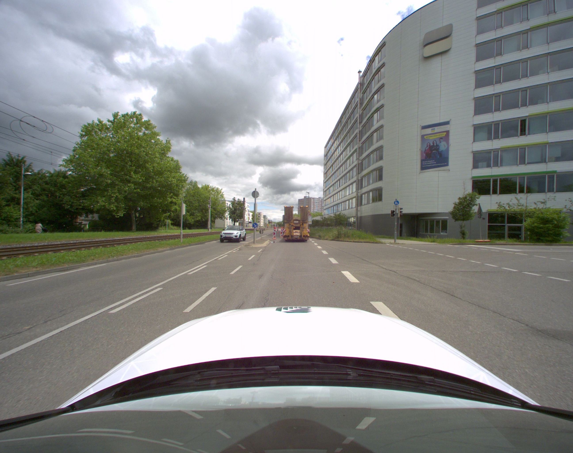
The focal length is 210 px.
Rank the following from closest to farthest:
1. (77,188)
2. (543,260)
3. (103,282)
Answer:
1. (103,282)
2. (543,260)
3. (77,188)

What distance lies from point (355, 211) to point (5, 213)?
4986 cm

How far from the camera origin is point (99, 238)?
21.2m

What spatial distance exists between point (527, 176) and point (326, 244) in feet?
83.6

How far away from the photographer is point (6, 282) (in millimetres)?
5887

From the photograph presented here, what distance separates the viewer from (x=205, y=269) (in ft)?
25.2

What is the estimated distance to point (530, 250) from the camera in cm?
1228

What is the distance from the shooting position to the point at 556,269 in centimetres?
739

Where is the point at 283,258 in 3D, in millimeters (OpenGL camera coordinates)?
(-314, -1580, -10405)

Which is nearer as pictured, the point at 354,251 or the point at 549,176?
the point at 354,251

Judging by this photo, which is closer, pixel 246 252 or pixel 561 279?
pixel 561 279

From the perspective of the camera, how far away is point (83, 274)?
6.92 metres

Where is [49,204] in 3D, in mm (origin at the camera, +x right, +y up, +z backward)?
(-30541, 2529, -27166)

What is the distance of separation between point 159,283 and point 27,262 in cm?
576

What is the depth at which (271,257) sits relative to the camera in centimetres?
1049

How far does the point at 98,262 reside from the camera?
8.68m

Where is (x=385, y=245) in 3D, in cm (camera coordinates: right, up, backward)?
(730, -155, -1641)

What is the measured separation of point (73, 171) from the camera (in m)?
30.0

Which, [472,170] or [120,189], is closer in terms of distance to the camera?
[472,170]

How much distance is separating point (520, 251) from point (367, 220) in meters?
26.7

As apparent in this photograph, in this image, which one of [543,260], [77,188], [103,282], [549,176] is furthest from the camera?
[77,188]

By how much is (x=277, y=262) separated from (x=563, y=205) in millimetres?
32984

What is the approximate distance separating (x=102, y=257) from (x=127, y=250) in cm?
242
